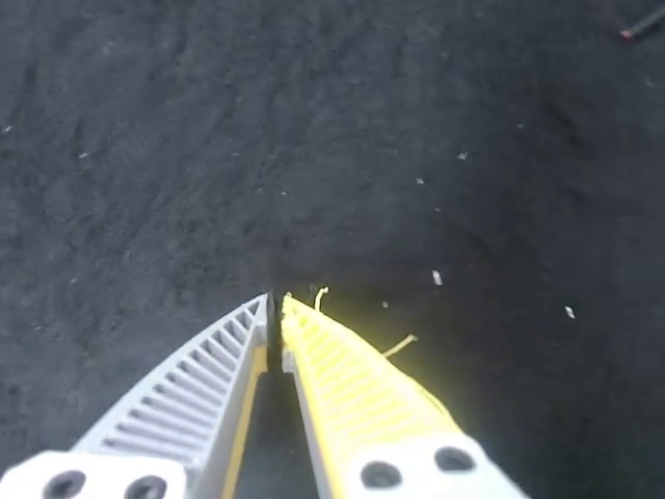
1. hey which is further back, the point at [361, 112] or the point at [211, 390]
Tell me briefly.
The point at [361, 112], I'd say.
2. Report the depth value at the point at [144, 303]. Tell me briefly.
It's 0.137 m away.
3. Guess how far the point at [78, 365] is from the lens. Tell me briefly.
I'd say 0.135 m.
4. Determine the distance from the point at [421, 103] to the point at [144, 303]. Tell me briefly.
roughly 0.101 m
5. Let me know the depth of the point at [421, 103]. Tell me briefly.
0.143 m from the camera.
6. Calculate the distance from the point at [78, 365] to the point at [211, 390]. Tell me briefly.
About 0.062 m, straight-line.
